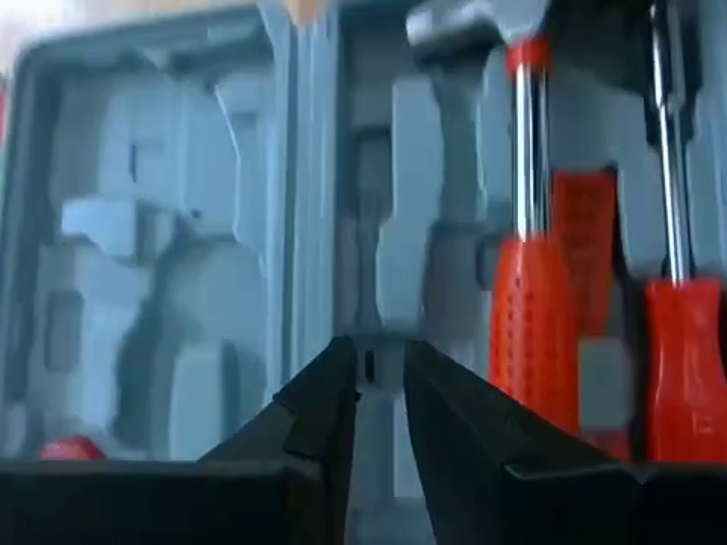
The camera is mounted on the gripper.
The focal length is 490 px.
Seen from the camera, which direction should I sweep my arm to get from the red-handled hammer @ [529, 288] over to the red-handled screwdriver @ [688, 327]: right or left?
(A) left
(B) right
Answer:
B
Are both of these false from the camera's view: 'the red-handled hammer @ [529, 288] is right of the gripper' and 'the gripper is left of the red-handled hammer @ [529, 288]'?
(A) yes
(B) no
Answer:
B
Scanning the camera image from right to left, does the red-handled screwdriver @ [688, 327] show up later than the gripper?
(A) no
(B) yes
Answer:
A
